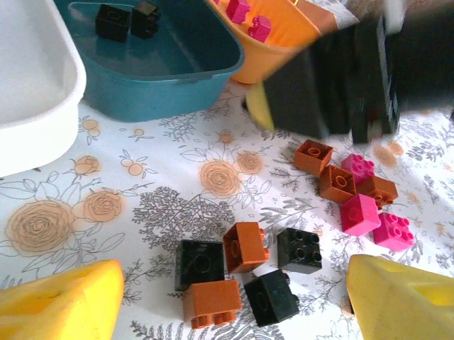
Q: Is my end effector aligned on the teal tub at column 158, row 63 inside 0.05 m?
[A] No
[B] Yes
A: [A] No
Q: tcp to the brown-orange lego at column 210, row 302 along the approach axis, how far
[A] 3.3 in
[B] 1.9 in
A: [B] 1.9 in
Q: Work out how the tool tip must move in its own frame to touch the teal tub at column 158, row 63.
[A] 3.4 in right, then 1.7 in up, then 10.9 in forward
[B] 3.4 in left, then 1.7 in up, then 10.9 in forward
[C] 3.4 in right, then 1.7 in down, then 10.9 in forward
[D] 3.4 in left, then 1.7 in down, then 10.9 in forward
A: [B] 3.4 in left, then 1.7 in up, then 10.9 in forward
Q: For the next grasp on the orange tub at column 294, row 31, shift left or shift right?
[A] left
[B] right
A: [B] right
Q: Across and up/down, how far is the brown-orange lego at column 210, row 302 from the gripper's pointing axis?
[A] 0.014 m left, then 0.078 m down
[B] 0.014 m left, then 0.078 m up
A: [A] 0.014 m left, then 0.078 m down
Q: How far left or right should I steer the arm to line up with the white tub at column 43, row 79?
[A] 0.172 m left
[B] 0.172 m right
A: [A] 0.172 m left
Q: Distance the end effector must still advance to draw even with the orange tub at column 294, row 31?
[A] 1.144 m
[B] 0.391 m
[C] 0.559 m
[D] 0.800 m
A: [B] 0.391 m
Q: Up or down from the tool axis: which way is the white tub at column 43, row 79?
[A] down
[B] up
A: [B] up
